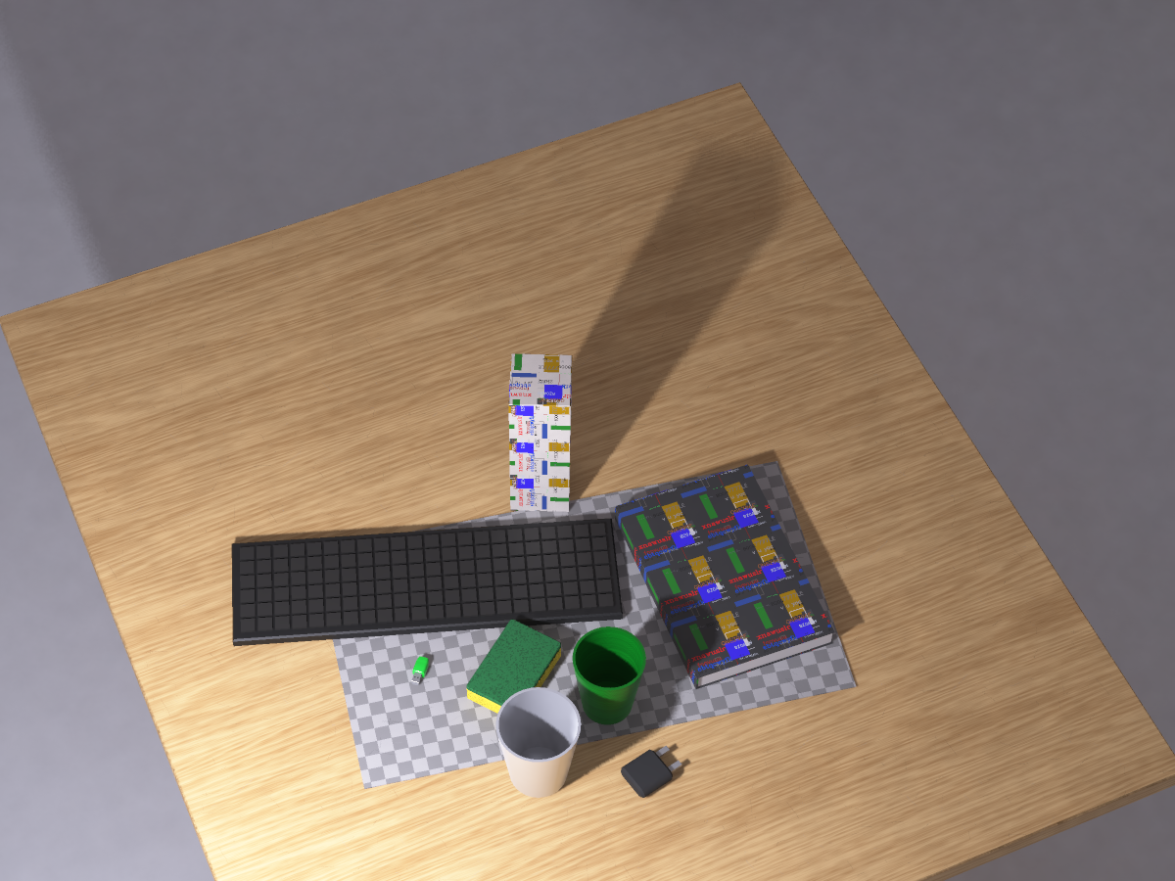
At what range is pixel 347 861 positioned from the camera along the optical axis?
262.8 cm

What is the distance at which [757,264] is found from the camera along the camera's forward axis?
310.8 centimetres

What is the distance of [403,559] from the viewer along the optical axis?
111.25 inches

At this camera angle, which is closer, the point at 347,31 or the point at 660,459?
the point at 660,459

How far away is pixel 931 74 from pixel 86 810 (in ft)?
6.149

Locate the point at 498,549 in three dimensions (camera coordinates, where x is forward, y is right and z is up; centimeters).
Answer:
(283.5, -10.1, -12.4)

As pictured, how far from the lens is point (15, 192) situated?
4.032 m

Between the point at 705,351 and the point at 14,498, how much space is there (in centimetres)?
120.4

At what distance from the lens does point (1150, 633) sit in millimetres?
3582

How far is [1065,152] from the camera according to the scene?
4118mm

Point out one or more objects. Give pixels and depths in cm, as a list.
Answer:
- charger (648,771): 267.7 cm
- plug (419,670): 274.8 cm

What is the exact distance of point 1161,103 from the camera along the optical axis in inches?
164.75

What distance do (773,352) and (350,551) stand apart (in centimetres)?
58.0

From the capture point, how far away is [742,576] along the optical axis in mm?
2811

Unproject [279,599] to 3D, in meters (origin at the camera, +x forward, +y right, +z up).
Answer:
(2.792, -0.344, -0.178)

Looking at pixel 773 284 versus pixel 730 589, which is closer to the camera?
pixel 730 589

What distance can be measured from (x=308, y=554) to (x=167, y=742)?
271 millimetres

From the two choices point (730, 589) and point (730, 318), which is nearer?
point (730, 589)
